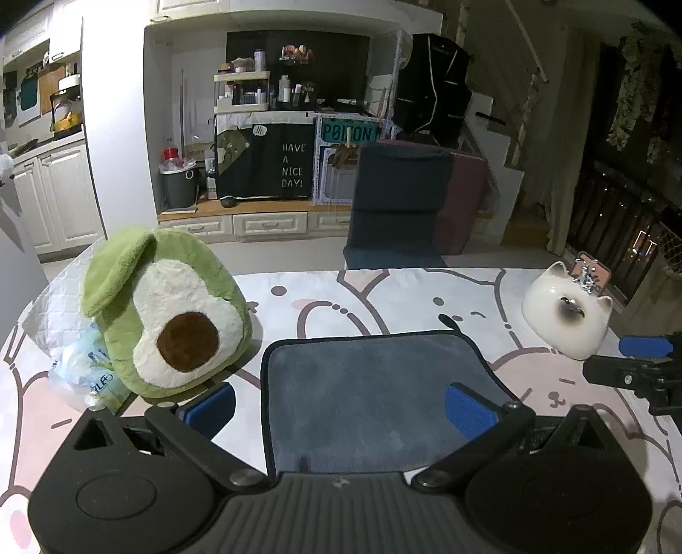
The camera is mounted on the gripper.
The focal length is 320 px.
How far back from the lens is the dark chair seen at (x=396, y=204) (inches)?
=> It's 45.4 in away.
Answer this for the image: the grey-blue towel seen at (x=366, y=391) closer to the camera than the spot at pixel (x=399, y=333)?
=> Yes.
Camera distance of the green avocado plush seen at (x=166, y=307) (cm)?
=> Approximately 29.7 cm.
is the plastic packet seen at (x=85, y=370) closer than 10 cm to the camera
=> No.
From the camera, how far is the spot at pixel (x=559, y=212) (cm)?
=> Maybe 236.3 cm.
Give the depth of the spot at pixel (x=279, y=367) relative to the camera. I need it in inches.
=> It's 14.8 in away.
